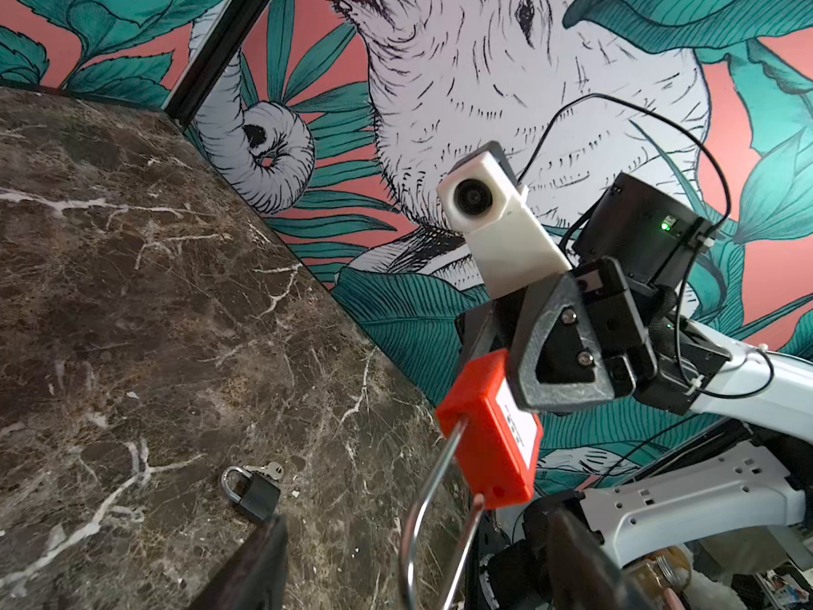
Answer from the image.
Query: In image terms, which way, right or left, should the gripper shift to go from the red padlock near (x=499, y=448) over to the black padlock near (x=257, y=501)?
Result: left
Query: If someone looked at this image through the back of the sheet, on which side of the black padlock near (x=257, y=501) would they see the red padlock near (x=499, y=448), right or left?
Result: left
Query: Suppose someone stood far beyond both objects, looking straight back toward the camera. Which would be nearer to them, the red padlock near (x=499, y=448) or the black padlock near (x=257, y=501)?
Result: the black padlock
